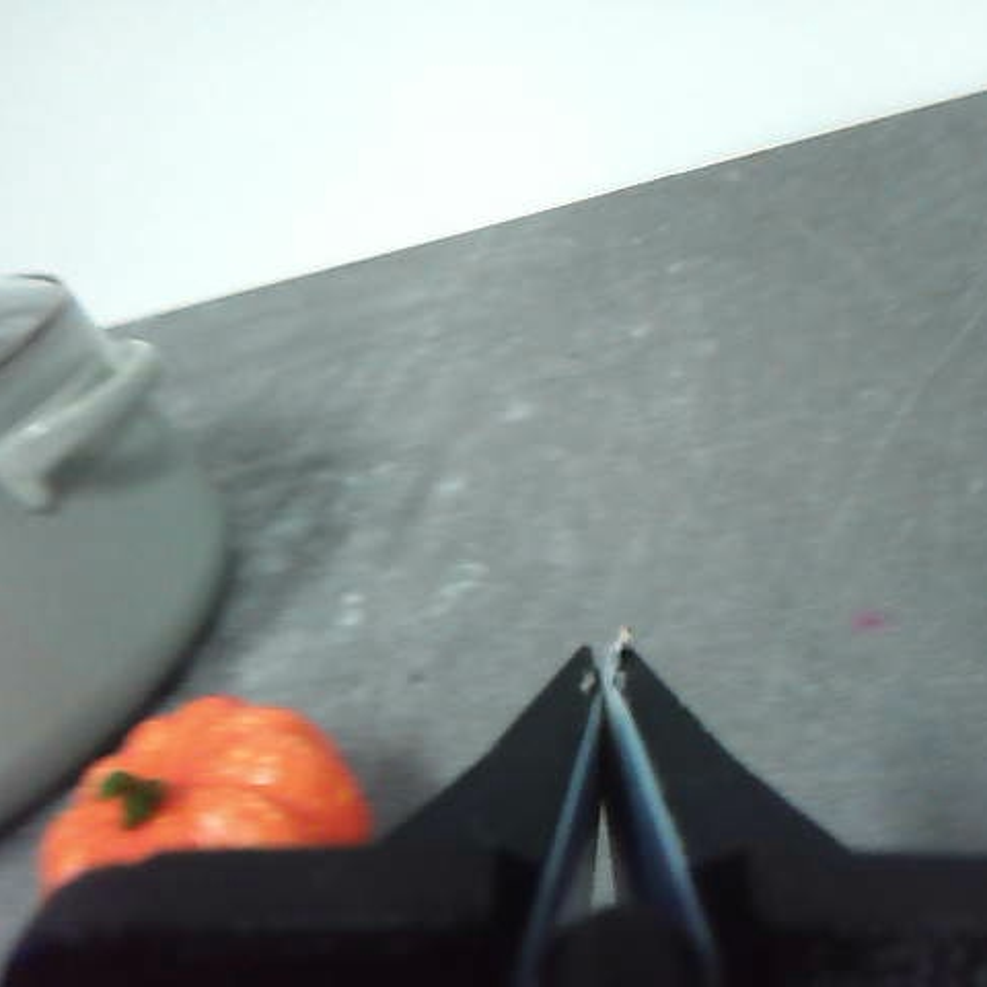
> Is it true that the pumpkin is anywhere but the right half of the image?
Yes
> With pixel x increasing to the right, is the pumpkin's x-coordinate minus the image centre's x positive or negative?
Negative
